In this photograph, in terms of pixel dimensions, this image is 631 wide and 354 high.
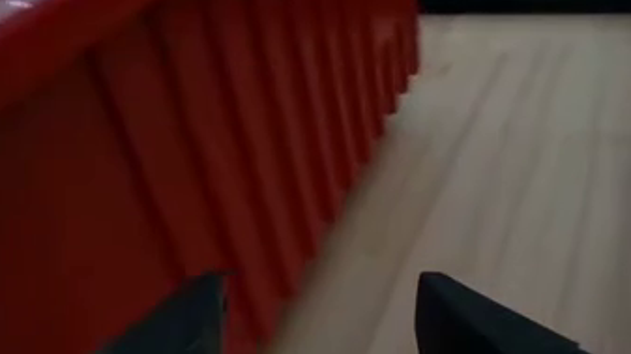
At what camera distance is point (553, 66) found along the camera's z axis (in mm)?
568

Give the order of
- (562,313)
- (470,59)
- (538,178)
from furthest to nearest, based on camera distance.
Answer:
1. (470,59)
2. (538,178)
3. (562,313)

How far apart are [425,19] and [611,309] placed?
1.467ft

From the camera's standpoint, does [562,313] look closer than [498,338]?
No

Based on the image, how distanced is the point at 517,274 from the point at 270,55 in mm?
206

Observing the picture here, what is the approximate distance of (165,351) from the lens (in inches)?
2.84

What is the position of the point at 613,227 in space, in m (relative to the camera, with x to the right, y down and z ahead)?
(0.186, 0.032, 0.389)

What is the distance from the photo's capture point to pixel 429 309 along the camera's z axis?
0.101 meters

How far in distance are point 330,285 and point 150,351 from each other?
32.1 centimetres

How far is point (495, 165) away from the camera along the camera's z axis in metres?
0.463

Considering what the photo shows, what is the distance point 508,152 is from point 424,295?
39.4 cm

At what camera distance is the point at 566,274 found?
365 millimetres

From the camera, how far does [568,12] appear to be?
2.140ft

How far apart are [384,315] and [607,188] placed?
0.184 metres

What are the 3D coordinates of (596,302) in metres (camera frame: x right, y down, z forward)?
(0.157, 0.070, 0.345)

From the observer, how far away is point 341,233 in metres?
0.430

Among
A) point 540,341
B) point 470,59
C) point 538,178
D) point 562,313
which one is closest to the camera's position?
point 540,341

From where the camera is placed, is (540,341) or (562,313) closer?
(540,341)

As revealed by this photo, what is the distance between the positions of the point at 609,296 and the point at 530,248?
56 millimetres

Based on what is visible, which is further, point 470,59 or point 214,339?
point 470,59

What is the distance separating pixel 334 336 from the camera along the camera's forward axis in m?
0.354

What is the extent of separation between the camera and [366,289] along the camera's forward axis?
381 mm

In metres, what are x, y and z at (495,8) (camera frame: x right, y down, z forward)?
(0.196, -0.184, 0.682)
